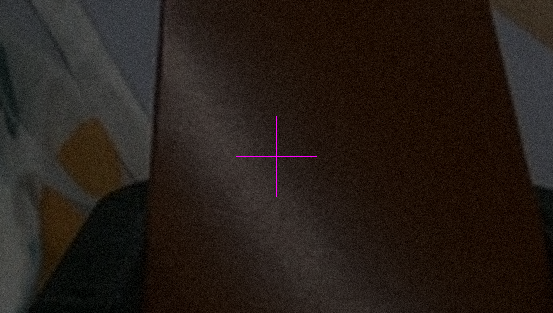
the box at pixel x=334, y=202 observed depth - 87mm
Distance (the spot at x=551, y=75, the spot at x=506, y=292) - 358mm
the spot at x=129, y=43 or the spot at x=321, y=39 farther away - The spot at x=129, y=43
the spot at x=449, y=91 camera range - 97mm
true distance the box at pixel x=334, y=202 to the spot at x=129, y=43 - 342mm
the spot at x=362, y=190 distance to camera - 88mm
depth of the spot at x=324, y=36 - 101mm
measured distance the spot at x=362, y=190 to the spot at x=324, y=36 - 26mm
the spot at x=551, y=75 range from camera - 408mm
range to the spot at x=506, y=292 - 82mm
